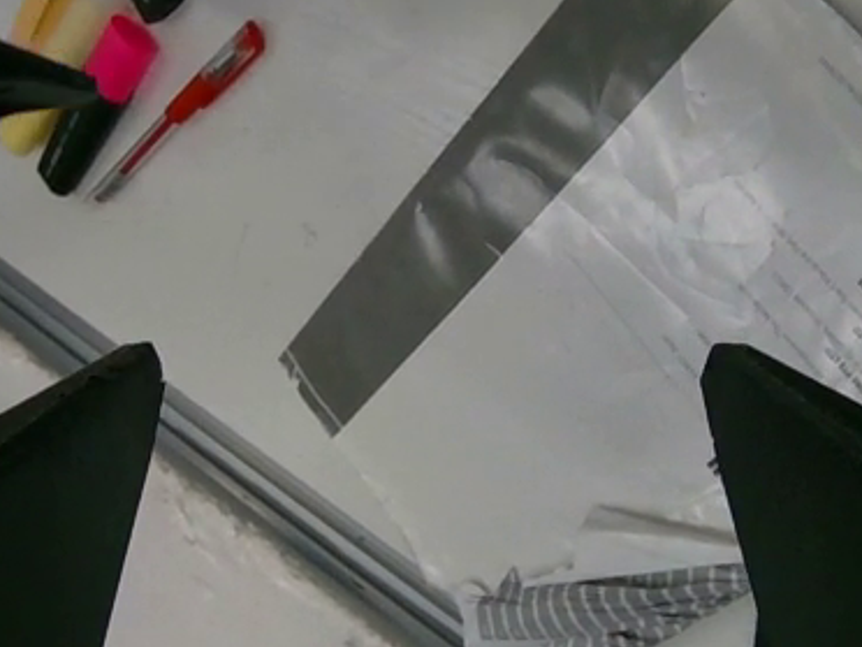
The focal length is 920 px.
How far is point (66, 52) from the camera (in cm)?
43.4
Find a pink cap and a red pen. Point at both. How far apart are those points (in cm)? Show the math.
Pink cap: pixel (128, 47), depth ~ 40.8 cm
Red pen: pixel (230, 63), depth ~ 38.8 cm
Offset in the image plane ~ 5.2 cm
Depth offset = 40.8 - 38.8 = 2.0 cm
Total distance = sqrt(offset in the image plane**2 + depth offset**2) = sqrt(5.2**2 + 2.0**2) = 5.6 cm
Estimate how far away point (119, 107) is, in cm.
43.1
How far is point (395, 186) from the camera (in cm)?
36.1
